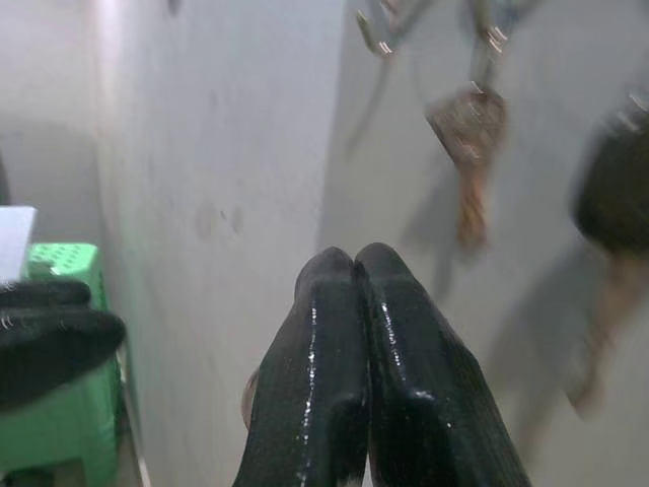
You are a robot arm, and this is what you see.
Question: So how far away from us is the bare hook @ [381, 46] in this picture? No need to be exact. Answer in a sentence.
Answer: From where the picture was taken, the bare hook @ [381, 46] is about 18 cm away.

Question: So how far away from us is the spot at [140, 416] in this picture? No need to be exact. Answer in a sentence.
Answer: From where the picture was taken, the spot at [140, 416] is about 96 cm away.

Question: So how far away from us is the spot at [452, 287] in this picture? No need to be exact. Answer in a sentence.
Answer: From where the picture was taken, the spot at [452, 287] is about 15 cm away.

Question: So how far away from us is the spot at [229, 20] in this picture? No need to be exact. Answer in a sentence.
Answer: From where the picture was taken, the spot at [229, 20] is about 36 cm away.

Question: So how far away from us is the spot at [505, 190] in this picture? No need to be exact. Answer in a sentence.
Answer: From where the picture was taken, the spot at [505, 190] is about 13 cm away.

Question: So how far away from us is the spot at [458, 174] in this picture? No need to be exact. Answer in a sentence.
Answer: From where the picture was taken, the spot at [458, 174] is about 15 cm away.

